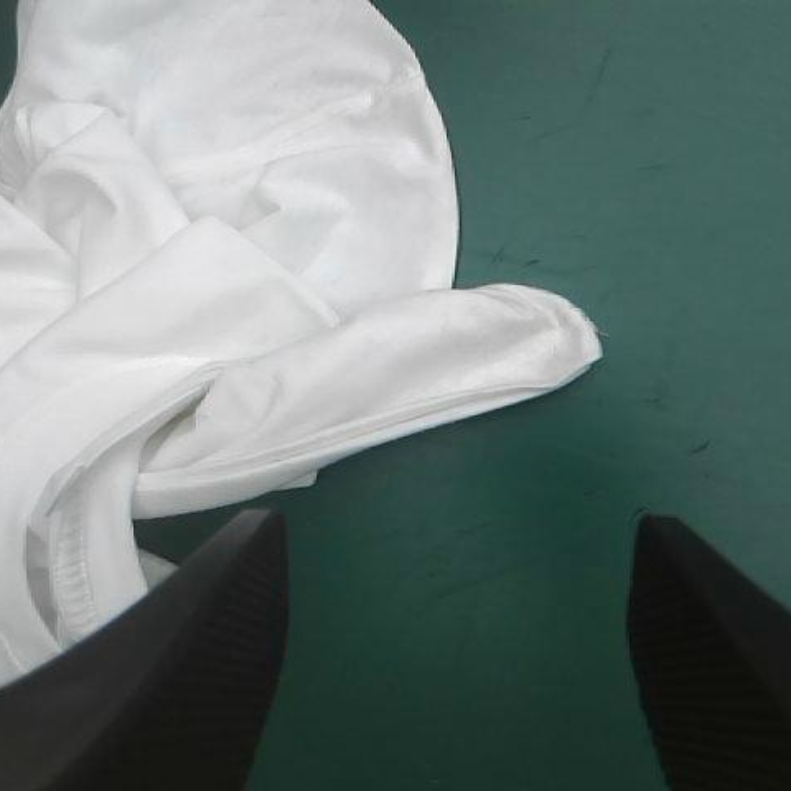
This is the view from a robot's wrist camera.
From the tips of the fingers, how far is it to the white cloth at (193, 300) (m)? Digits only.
0.228
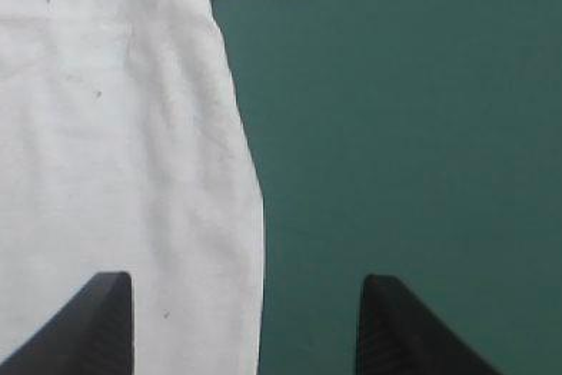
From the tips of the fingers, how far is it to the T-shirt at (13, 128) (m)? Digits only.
0.243
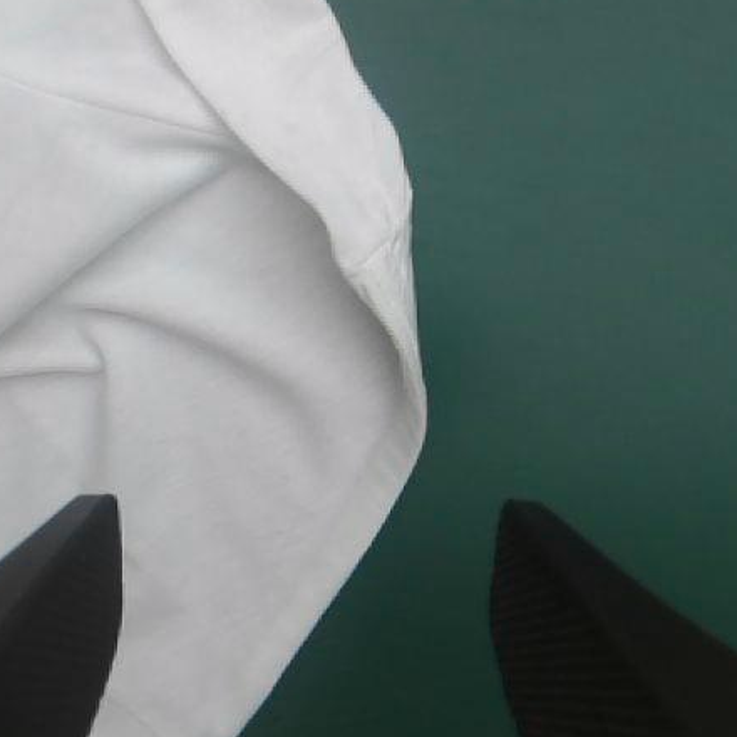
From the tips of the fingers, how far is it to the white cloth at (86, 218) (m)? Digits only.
0.135
